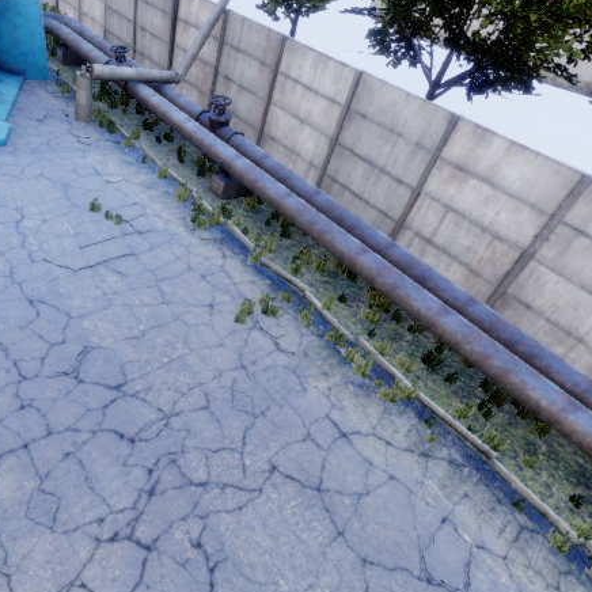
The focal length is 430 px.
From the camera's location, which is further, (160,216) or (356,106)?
(356,106)

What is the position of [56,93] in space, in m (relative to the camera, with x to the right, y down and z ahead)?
(-8.41, -7.12, 14.31)

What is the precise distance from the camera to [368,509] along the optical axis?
20.5 ft

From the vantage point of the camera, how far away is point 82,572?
4.47m

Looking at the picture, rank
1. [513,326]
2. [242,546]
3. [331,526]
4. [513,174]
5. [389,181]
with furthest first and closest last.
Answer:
1. [389,181]
2. [513,174]
3. [513,326]
4. [331,526]
5. [242,546]

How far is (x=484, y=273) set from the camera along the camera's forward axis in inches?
422

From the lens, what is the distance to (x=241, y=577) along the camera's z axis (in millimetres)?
5007

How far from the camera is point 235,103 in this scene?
1483 centimetres

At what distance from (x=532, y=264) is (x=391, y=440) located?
210 inches

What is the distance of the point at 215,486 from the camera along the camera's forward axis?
5.71 meters

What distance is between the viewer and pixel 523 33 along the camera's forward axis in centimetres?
1274

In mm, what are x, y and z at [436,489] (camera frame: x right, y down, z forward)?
(2081, 2933, 6895)

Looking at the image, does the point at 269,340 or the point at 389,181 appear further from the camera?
the point at 389,181

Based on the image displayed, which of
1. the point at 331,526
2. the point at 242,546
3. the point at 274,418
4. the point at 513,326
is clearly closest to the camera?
the point at 242,546

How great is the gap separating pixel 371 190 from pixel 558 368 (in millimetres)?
6253

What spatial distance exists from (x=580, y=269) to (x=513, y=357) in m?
2.92

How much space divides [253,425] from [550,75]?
255 ft

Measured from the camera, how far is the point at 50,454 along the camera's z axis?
5.27m

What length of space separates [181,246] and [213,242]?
85 cm

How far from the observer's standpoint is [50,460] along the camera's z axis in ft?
17.1

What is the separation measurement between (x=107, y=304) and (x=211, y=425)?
303cm

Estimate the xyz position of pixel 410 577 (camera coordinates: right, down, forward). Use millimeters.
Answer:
(1415, 3571, 5721)

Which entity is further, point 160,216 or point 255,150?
point 255,150
